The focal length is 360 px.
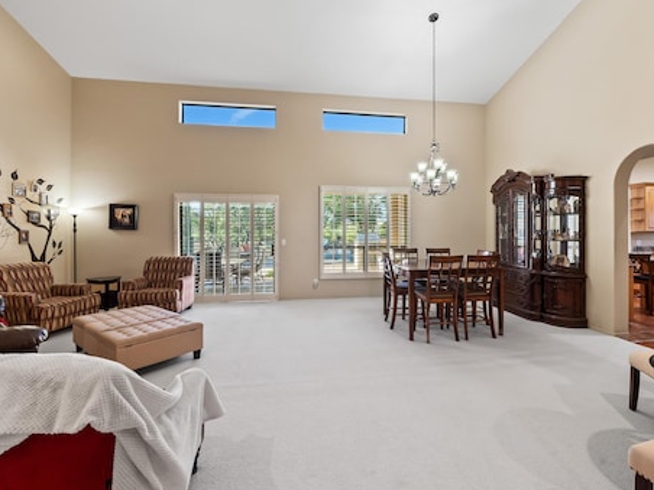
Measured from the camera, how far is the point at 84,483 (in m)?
1.48

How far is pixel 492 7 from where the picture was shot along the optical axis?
512 centimetres

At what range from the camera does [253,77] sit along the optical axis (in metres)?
6.89

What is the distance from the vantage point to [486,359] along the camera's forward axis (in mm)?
3916

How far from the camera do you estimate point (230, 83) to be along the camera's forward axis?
7.09 metres

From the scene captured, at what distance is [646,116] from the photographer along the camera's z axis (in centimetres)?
407

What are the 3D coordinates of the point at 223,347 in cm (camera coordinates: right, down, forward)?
(-122, 122, 457)

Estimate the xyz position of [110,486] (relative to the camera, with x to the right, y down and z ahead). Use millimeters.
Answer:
(-816, 916, 1511)

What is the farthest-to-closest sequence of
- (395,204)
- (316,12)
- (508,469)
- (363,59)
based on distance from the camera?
(395,204) → (363,59) → (316,12) → (508,469)

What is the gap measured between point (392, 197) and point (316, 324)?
3.43 meters

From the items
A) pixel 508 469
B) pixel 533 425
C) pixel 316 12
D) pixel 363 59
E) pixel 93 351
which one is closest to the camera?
pixel 508 469

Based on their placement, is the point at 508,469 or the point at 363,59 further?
the point at 363,59

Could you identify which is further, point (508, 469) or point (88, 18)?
point (88, 18)

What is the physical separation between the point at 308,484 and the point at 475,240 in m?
6.87

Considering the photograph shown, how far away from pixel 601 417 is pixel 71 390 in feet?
10.8

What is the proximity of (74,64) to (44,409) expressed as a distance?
735 centimetres

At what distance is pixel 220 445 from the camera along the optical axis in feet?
8.28

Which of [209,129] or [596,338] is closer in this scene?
[596,338]

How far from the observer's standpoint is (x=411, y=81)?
22.8 ft

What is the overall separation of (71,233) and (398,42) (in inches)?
269

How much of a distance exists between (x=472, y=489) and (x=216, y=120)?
7209 millimetres

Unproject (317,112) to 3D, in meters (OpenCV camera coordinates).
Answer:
(-0.17, -2.78, 7.41)

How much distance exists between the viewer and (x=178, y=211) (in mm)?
7266
